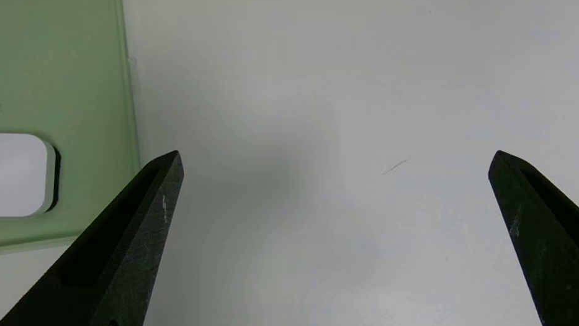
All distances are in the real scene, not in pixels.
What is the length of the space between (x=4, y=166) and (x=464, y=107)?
355 mm

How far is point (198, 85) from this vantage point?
13.20 inches

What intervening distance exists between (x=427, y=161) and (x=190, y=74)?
0.21 metres

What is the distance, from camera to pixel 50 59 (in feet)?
1.11

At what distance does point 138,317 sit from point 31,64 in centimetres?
32.8

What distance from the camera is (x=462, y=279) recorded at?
12.05 inches

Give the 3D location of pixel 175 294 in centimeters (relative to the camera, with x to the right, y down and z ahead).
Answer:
(-8.8, 10.2, 31.0)

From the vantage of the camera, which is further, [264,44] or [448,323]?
[264,44]

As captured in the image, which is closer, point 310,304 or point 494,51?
point 310,304

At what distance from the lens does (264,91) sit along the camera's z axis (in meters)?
0.33

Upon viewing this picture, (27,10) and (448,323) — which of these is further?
(27,10)

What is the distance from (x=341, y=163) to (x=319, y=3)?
0.452 feet

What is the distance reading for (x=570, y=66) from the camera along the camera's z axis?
33.2 cm

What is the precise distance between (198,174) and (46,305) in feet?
0.85

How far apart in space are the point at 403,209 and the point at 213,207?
5.92 inches

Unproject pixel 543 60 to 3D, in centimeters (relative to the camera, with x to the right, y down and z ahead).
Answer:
(21.3, -8.6, 33.3)

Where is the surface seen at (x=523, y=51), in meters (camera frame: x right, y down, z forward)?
(0.196, -0.094, 0.335)

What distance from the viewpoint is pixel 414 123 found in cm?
32.6

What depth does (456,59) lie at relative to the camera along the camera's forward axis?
335 mm

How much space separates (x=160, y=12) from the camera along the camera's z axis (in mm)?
346

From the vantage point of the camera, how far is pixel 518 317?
0.30m
